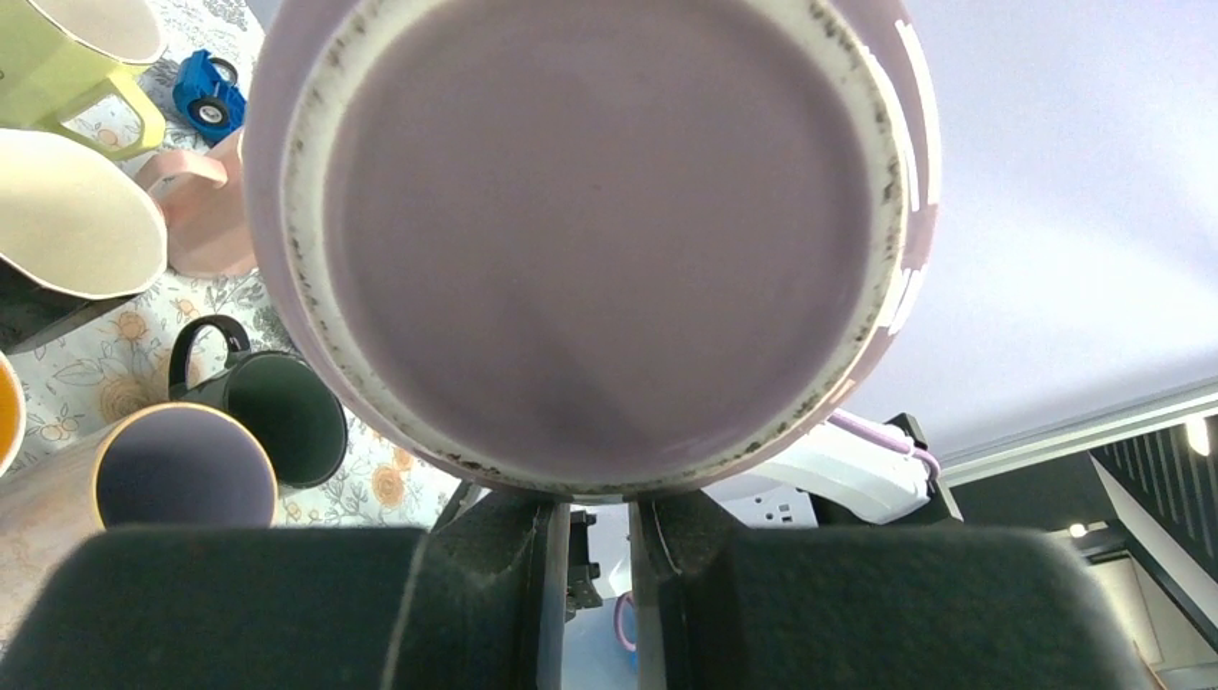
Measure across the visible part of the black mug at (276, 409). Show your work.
Actual size ~ 12.5 cm
Edge pixels: (180, 335), (341, 460)
Size in pixels = sqrt((341 - 180)**2 + (460 - 335)**2) = 204 px
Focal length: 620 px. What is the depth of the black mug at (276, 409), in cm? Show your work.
Distance from the camera = focal length * actual size / size in pixels = 620 * 12.5 / 204 = 38.0 cm
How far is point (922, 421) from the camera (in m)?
0.816
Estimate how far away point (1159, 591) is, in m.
3.513
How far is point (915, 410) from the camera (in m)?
0.808
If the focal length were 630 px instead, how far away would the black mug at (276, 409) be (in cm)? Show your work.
Distance from the camera = focal length * actual size / size in pixels = 630 * 12.5 / 204 = 38.6 cm
